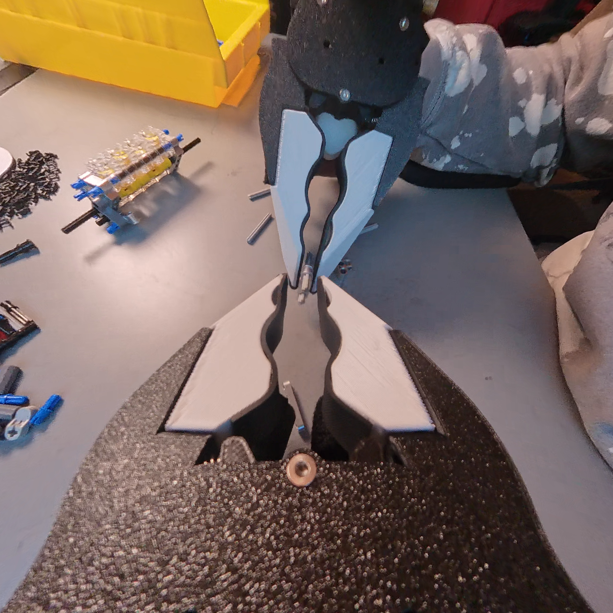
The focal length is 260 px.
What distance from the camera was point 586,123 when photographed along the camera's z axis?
0.22m

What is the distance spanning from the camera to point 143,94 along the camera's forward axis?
31.7cm

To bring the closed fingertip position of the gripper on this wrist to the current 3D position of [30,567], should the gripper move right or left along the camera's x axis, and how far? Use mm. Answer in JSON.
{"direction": "left", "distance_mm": 120}

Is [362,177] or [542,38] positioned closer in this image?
[362,177]

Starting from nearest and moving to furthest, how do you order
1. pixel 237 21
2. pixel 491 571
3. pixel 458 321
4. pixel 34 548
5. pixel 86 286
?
pixel 491 571 → pixel 34 548 → pixel 86 286 → pixel 458 321 → pixel 237 21

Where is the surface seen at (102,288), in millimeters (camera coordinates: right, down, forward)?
(-148, -13, 186)

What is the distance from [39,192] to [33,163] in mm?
43

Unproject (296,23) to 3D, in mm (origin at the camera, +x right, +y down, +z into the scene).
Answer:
(-5, -146, 132)

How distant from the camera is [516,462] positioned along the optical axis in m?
0.16

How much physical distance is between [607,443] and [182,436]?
9.91 inches

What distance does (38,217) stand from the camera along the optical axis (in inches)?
8.23

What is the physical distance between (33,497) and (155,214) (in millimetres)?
202

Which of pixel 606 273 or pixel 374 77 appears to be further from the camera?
pixel 606 273

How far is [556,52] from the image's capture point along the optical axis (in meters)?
0.22

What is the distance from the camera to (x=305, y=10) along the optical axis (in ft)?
0.43

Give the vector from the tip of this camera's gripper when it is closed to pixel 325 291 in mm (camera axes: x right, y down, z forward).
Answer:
(9, 8, -32)

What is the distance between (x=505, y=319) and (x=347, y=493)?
0.769 feet

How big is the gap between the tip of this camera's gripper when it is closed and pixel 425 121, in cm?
20.0

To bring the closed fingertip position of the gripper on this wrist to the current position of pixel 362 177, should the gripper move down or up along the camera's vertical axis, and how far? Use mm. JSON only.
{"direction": "up", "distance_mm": 63}

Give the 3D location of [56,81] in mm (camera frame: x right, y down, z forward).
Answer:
(-297, -267, 305)

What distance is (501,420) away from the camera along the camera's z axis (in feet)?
0.57

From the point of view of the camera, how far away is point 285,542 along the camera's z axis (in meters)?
0.04

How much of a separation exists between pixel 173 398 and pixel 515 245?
0.33m

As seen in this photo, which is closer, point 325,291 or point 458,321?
point 325,291

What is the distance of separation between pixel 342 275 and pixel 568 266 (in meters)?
0.23

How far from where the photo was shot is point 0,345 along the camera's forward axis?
0.15 m

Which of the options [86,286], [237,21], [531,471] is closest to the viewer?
[531,471]
